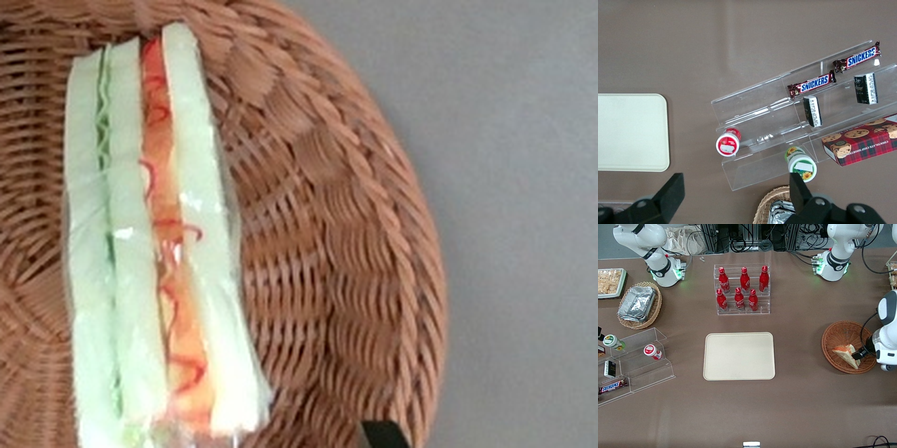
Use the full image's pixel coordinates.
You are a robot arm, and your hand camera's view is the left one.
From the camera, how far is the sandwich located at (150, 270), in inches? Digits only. 9.2
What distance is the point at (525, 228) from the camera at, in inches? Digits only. 13.6
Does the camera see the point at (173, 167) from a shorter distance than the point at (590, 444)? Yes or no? Yes.
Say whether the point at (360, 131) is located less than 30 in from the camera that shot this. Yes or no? Yes.
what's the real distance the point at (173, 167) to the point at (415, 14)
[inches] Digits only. 5.1
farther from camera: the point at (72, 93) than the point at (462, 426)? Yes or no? No.
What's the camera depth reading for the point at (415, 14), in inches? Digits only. 12.6
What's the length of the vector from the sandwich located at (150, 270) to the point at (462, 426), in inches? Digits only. 7.4
